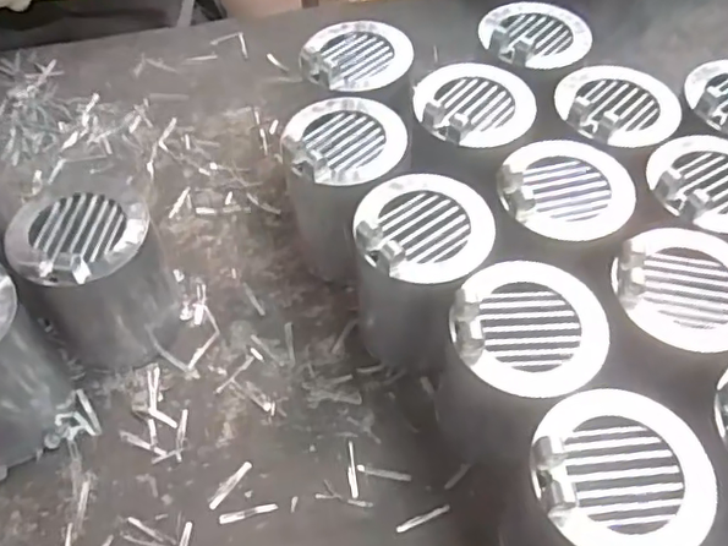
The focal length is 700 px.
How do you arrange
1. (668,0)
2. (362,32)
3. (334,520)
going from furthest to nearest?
(668,0), (362,32), (334,520)

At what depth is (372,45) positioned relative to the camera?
0.537 metres

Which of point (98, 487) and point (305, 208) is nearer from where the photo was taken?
point (98, 487)

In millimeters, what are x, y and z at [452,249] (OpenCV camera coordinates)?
(54, -15, 432)

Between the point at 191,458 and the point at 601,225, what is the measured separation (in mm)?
304

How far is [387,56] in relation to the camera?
53.2 centimetres

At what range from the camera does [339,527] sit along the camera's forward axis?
17.36 inches

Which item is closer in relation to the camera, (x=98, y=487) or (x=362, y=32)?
(x=98, y=487)

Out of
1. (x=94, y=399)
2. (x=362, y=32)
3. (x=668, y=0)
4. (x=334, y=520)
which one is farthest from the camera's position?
(x=668, y=0)

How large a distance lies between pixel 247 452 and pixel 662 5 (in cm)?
62.5

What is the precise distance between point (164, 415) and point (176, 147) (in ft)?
0.851

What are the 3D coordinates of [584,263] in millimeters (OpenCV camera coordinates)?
(133, -6, 425)

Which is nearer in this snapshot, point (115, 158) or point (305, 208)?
point (305, 208)

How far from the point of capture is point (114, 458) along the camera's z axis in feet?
1.528

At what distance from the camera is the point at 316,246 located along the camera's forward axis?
522 millimetres

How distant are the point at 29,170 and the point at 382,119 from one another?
1.082 feet

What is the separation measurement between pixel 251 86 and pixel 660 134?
0.378 meters

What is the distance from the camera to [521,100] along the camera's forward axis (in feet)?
1.665

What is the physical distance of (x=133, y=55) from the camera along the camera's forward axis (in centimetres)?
70.2

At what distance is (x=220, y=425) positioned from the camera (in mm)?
480

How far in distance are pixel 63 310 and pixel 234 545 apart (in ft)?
0.618

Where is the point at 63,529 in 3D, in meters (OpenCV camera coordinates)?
(-0.188, 0.160, 0.441)

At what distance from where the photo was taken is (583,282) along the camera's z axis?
0.415 m
